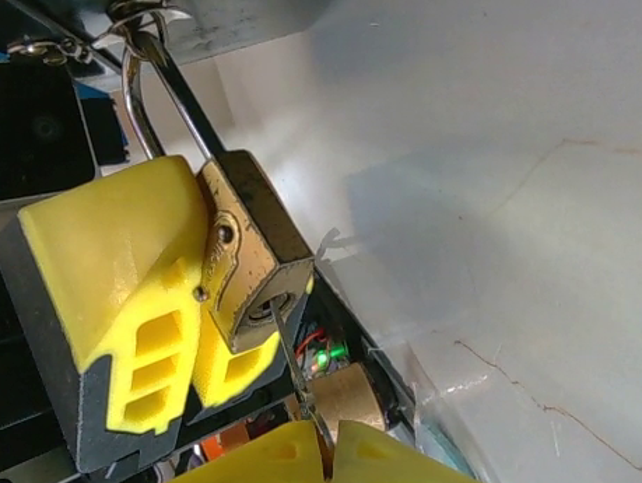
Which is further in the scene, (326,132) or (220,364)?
(326,132)

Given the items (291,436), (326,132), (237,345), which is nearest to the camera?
(291,436)

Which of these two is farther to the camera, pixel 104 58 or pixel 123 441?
pixel 104 58

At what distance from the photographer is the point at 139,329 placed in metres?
0.10

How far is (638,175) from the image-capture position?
3.32 inches

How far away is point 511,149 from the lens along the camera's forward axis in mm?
116

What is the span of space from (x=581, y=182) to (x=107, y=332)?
0.289 feet

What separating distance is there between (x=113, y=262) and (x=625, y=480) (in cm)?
11.4

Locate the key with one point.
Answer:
(298, 370)

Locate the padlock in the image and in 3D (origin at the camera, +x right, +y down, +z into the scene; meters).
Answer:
[251,248], at (-0.012, 0.001, 0.093)

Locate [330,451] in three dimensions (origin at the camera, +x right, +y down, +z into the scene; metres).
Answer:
(0.001, 0.030, 0.079)

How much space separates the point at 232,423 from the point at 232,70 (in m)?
0.42

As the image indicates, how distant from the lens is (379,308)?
275 mm

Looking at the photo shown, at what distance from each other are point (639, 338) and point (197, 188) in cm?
8.4

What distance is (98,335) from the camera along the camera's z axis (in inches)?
3.79

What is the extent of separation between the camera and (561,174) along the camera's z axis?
102 mm

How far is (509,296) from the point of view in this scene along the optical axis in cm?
13.9

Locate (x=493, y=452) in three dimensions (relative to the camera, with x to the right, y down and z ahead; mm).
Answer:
(60, 74, 189)

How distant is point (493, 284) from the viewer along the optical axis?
0.14 m
